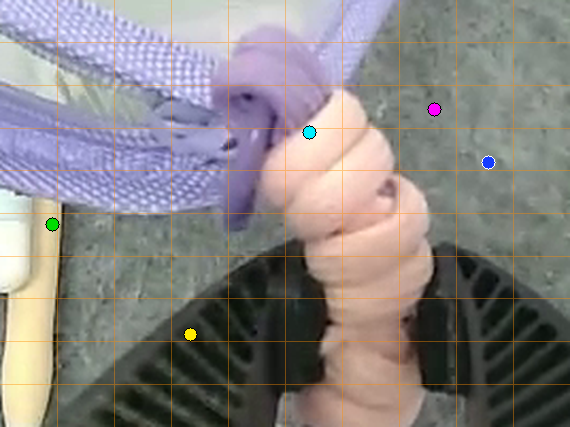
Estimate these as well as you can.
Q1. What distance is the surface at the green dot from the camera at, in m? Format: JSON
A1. {"estimate_m": 0.255}

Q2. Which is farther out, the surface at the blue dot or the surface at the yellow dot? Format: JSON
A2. {"estimate": "surface at the blue dot"}

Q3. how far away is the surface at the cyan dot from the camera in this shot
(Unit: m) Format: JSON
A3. {"estimate_m": 0.123}

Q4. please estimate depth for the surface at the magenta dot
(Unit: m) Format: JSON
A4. {"estimate_m": 0.305}

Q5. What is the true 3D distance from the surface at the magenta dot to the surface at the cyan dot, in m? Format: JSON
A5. {"estimate_m": 0.189}

